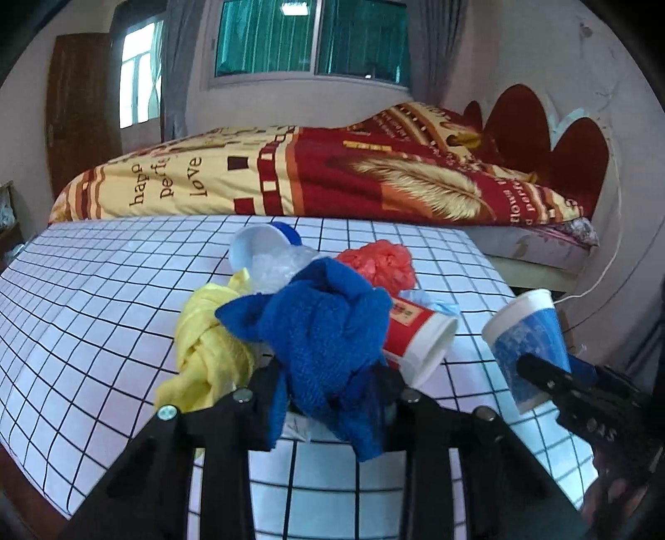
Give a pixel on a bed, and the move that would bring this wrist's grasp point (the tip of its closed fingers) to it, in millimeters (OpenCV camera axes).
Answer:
(291, 179), offset (-66, -242, 341)

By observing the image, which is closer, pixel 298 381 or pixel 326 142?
pixel 298 381

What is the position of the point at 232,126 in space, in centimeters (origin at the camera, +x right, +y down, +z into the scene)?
(-70.7, -121.3, 158.8)

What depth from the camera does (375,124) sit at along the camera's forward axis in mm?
1366

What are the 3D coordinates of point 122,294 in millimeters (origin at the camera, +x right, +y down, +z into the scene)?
(-277, 15, 266)

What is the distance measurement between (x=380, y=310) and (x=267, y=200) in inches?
16.67

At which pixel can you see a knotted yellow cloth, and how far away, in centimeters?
(204, 345), 13.4 centimeters

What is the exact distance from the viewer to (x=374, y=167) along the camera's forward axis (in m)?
0.50

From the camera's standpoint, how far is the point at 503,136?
3.287 ft

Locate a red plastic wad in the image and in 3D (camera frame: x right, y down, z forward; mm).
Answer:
[382, 266], at (64, -19, 275)

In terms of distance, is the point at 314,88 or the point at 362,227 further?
the point at 314,88

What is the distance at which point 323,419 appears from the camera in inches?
4.07

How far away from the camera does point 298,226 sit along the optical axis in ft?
1.43

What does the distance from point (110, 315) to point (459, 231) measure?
64.1 cm

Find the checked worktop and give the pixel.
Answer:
(104,299)

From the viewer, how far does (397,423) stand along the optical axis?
0.07 meters

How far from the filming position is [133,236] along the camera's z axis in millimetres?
390

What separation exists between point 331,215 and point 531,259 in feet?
2.04

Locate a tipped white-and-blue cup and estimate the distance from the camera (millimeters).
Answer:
(262, 245), 261 millimeters

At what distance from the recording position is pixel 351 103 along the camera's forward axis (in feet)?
5.00

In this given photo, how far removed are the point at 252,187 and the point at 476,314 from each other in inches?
17.74

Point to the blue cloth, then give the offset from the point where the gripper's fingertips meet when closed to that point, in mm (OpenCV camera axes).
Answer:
[328, 332], offset (2, -13, -18)

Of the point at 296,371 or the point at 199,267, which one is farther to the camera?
the point at 199,267
